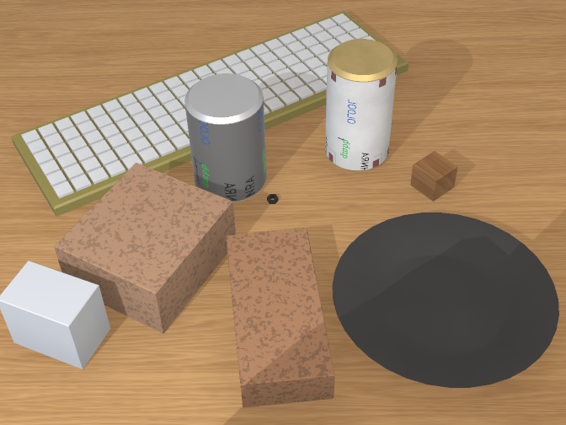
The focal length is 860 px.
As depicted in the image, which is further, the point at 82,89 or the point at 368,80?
the point at 82,89

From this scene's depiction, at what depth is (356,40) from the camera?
83.7cm

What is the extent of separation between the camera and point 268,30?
1.06 m

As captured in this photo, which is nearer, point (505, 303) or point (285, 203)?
point (505, 303)

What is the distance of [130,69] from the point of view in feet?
3.33

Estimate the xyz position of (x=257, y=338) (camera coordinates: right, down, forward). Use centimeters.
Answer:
(-2.1, 10.3, 70.1)

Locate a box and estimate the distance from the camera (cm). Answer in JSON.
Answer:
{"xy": [149, 244], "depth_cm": 74.4}

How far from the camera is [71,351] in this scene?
27.85 inches

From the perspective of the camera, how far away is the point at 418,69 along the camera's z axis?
100.4cm

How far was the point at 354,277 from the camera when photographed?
2.536 ft

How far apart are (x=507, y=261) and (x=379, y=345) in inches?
6.00

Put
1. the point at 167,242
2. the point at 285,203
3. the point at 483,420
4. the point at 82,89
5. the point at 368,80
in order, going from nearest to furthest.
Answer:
the point at 483,420
the point at 167,242
the point at 368,80
the point at 285,203
the point at 82,89

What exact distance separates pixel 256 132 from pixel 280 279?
14.9 cm

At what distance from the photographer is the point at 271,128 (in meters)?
0.94

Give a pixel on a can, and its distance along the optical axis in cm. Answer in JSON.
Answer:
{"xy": [227, 136], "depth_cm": 79.0}

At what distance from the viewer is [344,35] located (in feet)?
3.36

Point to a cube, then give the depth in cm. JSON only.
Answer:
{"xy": [434, 175], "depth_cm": 83.6}

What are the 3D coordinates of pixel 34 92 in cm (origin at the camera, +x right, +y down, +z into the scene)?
(-28.9, -14.0, 98.9)

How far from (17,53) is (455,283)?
0.61 metres

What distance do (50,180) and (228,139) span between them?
199 mm
